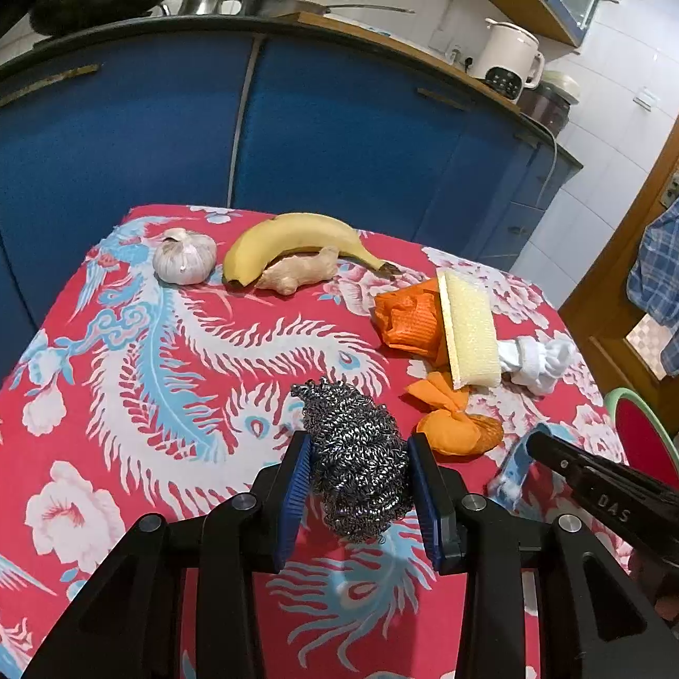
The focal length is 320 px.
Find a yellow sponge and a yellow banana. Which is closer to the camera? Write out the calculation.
Yellow sponge: pixel (467, 307), depth ≈ 22.6 cm
Yellow banana: pixel (292, 232), depth ≈ 27.2 cm
Comparison: 22.6 < 27.2
Closer to the camera: yellow sponge
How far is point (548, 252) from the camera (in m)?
1.17
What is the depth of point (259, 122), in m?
0.36
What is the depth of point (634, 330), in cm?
95.4
